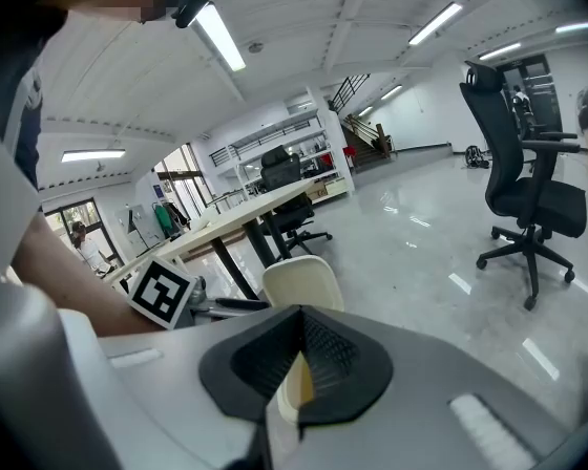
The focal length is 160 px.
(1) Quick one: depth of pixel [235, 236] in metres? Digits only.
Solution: 3.42
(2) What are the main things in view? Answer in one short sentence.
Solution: Black office chairs, a long table, shelves, a staircase, a cream-coloured plastic object and a black-and-white square marker are in view.
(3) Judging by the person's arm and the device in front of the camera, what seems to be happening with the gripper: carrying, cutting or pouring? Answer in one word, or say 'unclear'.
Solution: Unclear
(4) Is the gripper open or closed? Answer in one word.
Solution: Closed
